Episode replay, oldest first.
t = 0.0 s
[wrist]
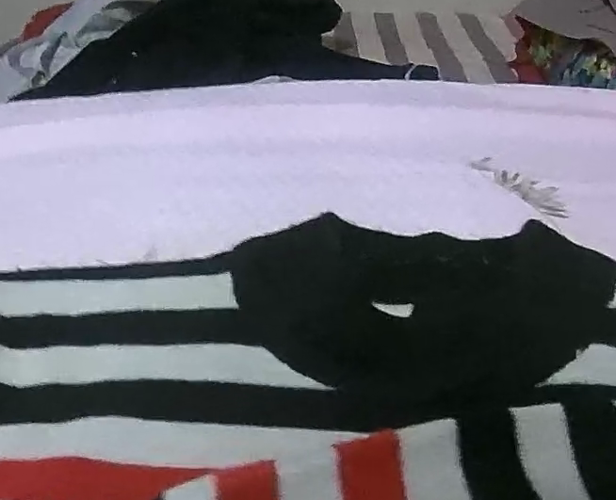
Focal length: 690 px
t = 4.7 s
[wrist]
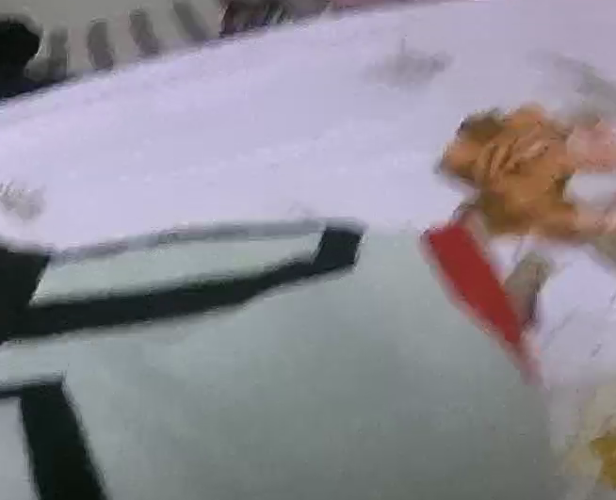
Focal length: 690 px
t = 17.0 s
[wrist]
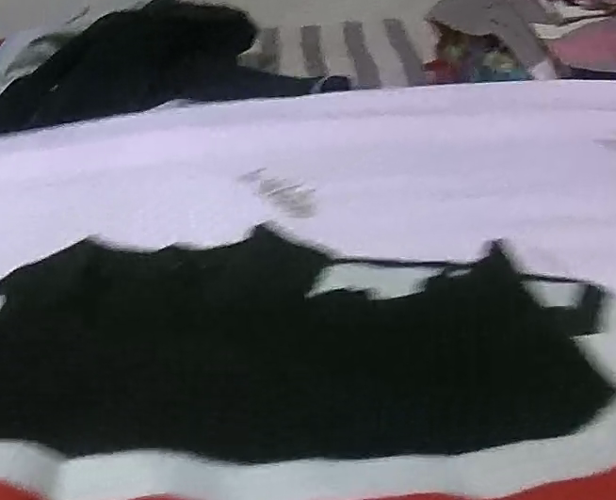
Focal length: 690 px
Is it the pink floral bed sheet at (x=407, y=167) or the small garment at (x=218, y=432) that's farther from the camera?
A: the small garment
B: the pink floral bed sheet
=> B
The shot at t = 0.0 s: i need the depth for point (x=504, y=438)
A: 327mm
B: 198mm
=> B
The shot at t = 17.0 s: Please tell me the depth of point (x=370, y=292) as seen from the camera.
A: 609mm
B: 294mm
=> B
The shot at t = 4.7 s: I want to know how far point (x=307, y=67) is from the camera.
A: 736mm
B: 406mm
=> B
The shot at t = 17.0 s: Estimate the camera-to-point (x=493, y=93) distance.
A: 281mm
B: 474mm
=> B
